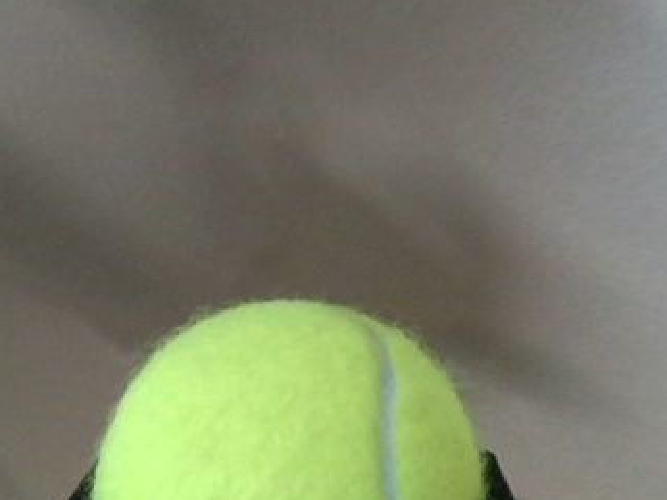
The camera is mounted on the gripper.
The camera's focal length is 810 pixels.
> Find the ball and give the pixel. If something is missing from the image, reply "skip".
(290, 498)
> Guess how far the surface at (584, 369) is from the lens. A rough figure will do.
In this image, the depth of the surface at (584, 369) is roughly 18 cm.
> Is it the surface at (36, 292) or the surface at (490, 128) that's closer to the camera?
Of the surface at (36, 292) and the surface at (490, 128), the one in front from the camera's view is the surface at (490, 128).
